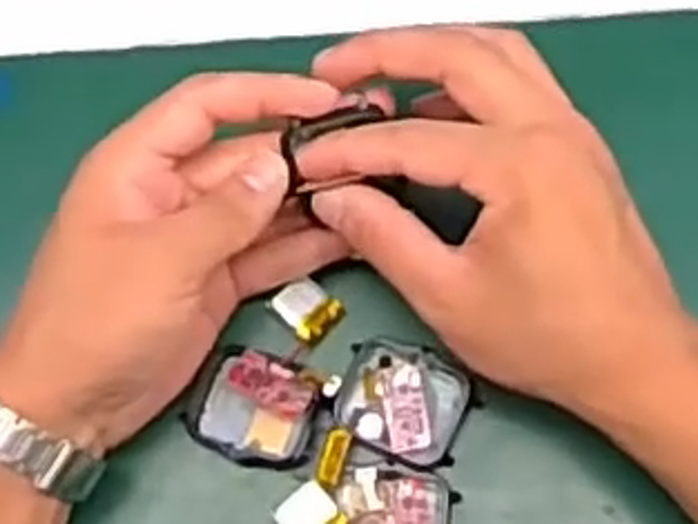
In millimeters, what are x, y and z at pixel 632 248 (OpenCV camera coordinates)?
(87, -4, 402)

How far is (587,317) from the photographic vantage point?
15.46 inches

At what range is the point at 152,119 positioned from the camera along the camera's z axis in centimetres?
42.4

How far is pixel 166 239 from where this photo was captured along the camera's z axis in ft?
1.362

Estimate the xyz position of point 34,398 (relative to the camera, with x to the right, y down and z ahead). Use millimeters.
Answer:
(-97, 42, 409)

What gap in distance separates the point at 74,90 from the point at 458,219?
168mm

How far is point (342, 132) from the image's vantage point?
0.420 meters

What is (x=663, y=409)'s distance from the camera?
39.2 cm

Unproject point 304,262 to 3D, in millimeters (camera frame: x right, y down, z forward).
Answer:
(-15, 0, 461)

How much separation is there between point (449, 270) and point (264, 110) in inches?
3.11

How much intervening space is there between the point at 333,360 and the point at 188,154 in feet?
0.302

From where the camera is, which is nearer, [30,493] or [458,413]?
[30,493]

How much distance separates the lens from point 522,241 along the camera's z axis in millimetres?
390

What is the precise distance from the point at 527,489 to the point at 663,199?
138mm

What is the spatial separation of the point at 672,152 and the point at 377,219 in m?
0.159

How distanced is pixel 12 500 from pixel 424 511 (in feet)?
0.443

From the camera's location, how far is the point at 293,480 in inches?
17.88

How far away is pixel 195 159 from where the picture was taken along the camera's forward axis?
44.1cm

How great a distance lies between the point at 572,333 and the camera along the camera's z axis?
394 mm
